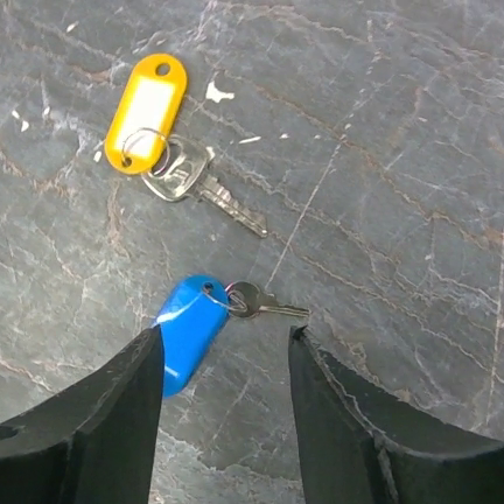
> Which way, and how far, should the hand shift sideways to be centered on the blue key at (190, 317)? Reply in plain English.
The left/right displacement of the blue key at (190, 317) relative to the tool tip is 0.5 inches to the left.
> How far ahead along the tool axis is the blue key at (190, 317) from the TCP? Reply in plain English.
Only counting the approach direction, the blue key at (190, 317) is forward of the fingertip plane by 1.0 inches.
